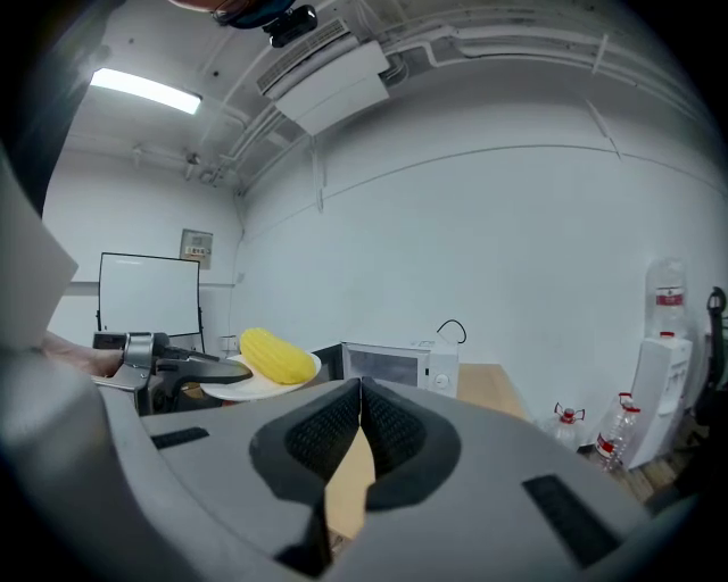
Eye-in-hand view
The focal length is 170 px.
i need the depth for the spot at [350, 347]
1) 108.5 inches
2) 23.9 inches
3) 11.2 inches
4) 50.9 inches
2
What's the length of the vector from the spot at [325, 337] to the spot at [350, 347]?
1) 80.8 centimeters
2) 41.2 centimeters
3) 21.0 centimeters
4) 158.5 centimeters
1
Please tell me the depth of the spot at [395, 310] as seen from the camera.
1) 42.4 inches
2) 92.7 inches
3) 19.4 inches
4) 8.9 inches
1
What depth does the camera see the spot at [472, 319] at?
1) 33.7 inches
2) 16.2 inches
1
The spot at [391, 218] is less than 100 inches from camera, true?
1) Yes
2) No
1
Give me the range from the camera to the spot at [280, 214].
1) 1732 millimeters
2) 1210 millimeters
1
